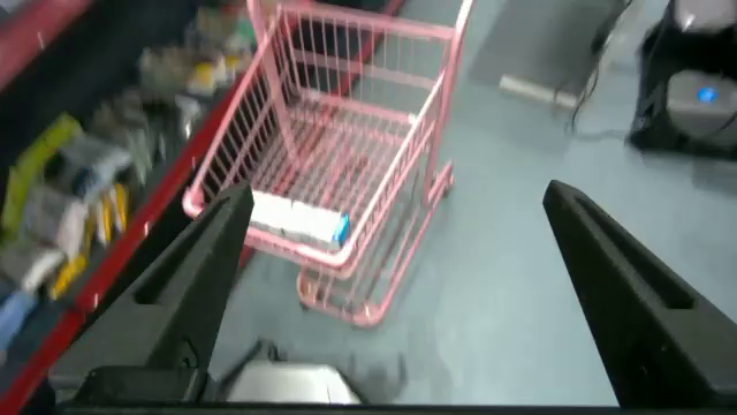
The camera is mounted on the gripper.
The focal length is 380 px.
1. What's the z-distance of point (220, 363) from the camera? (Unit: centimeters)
123.2 centimeters
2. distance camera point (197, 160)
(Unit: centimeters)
102.3 centimeters
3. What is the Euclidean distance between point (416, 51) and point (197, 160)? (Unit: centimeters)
110.6 centimeters
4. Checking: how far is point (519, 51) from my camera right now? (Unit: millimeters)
1573 millimeters
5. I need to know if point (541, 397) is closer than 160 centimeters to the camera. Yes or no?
yes
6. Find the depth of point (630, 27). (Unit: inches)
61.4 inches
